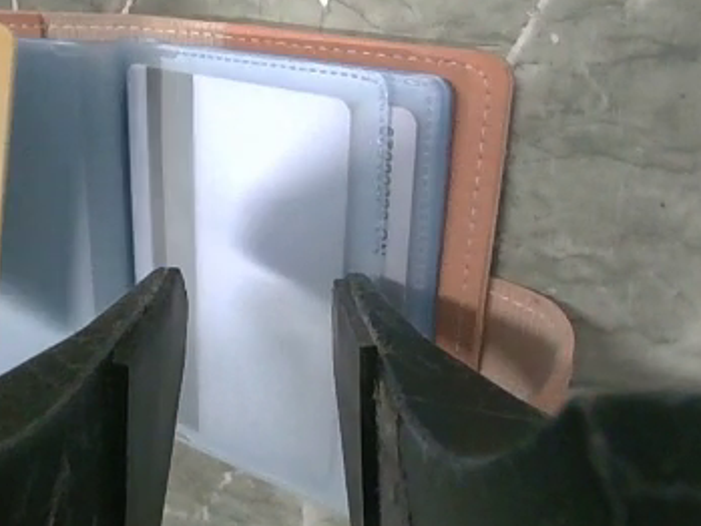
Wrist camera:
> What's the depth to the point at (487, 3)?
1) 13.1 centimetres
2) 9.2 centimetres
1
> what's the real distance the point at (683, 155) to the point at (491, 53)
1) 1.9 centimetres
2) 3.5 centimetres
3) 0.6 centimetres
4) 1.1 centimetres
2
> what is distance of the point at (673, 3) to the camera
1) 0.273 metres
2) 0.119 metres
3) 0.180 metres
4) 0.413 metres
2
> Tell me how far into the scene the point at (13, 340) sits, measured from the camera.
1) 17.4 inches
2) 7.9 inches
2
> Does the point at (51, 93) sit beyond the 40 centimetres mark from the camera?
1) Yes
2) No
2
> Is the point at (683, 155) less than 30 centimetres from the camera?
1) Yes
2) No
1
